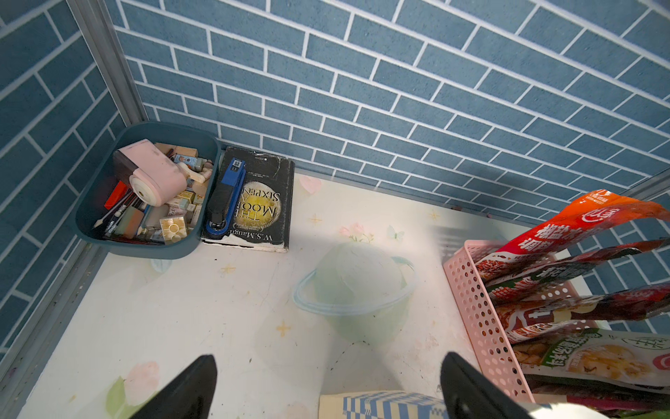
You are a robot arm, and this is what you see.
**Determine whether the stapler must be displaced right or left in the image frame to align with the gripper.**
right

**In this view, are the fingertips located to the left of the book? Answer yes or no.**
no

